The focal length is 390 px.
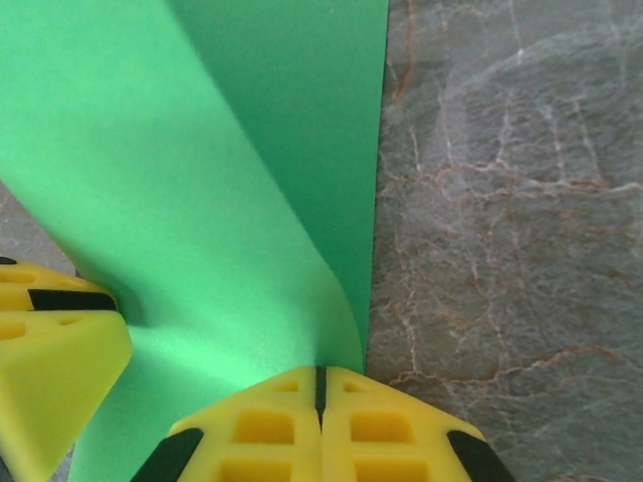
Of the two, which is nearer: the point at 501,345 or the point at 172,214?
the point at 501,345

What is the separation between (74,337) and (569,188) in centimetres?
10.9

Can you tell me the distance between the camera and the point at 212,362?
10.8cm

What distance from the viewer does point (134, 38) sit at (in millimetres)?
90

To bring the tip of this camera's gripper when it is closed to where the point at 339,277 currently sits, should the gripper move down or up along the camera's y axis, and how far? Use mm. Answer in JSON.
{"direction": "up", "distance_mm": 27}

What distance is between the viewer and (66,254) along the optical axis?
13.0 cm

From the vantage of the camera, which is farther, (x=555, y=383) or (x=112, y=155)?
(x=112, y=155)

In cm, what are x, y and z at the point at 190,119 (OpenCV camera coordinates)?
(-3.1, -2.7, 8.9)

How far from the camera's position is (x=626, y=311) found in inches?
2.47

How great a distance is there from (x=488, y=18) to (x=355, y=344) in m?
0.067

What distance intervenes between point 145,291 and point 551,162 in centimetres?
10.6

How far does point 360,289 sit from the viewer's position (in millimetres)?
83

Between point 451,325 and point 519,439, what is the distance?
26 millimetres

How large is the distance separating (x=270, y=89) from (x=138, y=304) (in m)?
0.077

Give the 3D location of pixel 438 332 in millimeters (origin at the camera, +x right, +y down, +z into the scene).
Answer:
(22, 19, 78)

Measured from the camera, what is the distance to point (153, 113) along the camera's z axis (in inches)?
3.67

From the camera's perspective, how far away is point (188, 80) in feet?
0.285

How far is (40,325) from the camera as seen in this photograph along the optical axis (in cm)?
9.3

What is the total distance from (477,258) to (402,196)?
18mm

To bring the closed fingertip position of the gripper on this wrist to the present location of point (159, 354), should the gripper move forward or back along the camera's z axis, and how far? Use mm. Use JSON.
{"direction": "forward", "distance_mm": 25}

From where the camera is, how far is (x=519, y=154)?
0.065 meters

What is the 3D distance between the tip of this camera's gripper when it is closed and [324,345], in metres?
0.011

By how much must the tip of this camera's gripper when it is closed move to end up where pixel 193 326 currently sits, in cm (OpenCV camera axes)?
(-3.7, -1.1, 1.5)

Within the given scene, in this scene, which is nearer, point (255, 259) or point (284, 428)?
point (284, 428)

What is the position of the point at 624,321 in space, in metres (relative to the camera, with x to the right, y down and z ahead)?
(0.049, 0.014, 0.063)
